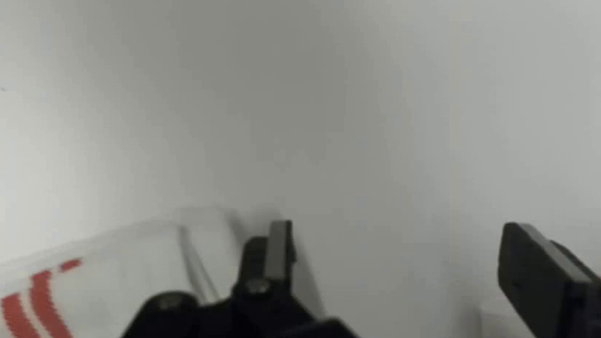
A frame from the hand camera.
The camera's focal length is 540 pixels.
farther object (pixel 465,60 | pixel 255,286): Pixel 465,60
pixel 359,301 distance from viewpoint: 0.26 meters
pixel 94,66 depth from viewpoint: 0.29 meters
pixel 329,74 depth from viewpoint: 0.28 meters
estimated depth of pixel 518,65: 0.27 meters
